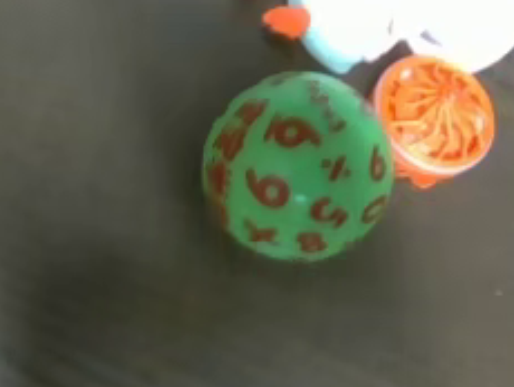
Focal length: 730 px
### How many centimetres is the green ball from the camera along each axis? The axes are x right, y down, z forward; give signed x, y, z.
(2.3, -0.3, 22.8)

